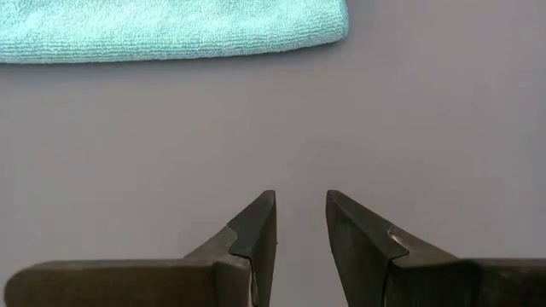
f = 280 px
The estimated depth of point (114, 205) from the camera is 159 millimeters.
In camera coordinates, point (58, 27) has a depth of 170 millimeters.
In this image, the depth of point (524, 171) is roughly 185 millimeters.
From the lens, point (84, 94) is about 172 millimeters away.
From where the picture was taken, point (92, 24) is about 173 millimeters away.
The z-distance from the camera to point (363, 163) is 178 millimeters.
